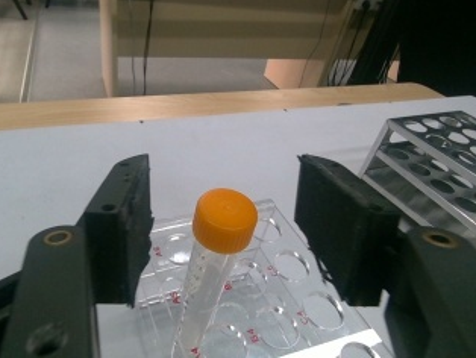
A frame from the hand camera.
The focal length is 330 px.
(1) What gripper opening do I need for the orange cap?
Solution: Around 0.020 m across.
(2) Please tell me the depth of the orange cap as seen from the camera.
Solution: About 0.104 m.
